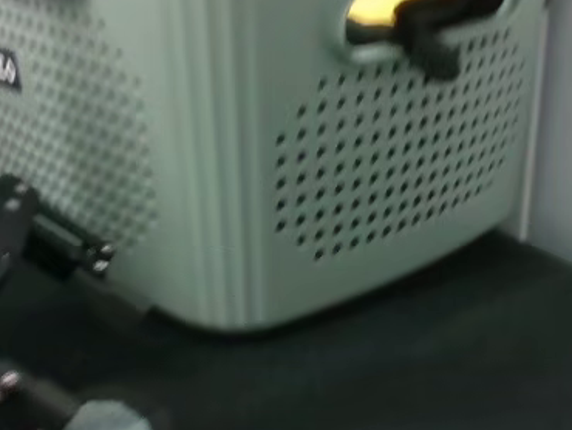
Tell me how far into the scene the spot at (280,206) sits, measured from the camera. Answer in millimeters. Leave out the unit.

416

I need the depth offset of the spot at (374,291) relative to the spot at (211,25), please. Answer in millimeters. Leave out the unit.

117

Given the spot at (211,59) and the spot at (476,276), return the one farther from the camera.

spot at (476,276)

closest to cam between the spot at (317,300) and the spot at (557,119)?

spot at (317,300)

how far between the spot at (557,119) and the spot at (374,291)
Answer in millimeters. Leave out the unit.

161

